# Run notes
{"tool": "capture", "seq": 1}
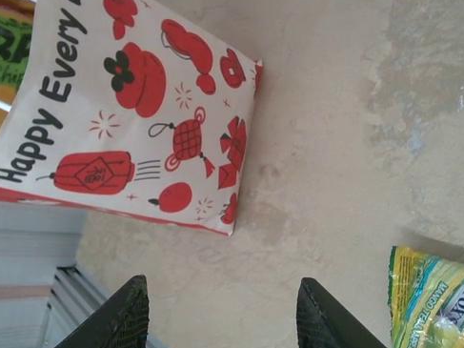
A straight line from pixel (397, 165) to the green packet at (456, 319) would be 12.3 centimeters long.
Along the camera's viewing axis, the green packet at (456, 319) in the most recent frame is 24.6 centimeters out.
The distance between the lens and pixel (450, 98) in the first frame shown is 29.5 centimeters.
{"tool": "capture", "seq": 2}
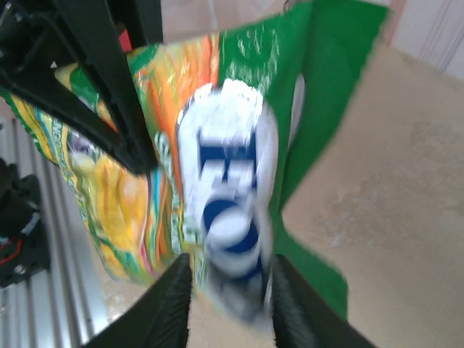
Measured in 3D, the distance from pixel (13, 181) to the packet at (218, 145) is 48.2 centimeters.
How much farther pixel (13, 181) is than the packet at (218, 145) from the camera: 35.2 centimeters.
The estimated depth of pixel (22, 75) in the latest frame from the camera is 11.8 centimeters.
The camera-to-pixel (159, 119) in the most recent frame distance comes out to 9.7 centimeters.
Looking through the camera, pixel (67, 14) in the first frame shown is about 24.5 centimeters away.
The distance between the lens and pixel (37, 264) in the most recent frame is 41.0 centimeters.
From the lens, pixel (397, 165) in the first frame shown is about 31.6 centimeters away.
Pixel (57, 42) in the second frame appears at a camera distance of 11.7 centimeters.
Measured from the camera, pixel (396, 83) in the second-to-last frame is 32.7 centimeters away.
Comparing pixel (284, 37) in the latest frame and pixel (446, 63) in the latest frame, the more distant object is pixel (446, 63) in the latest frame.
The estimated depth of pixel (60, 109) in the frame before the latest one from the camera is 24.8 centimeters.
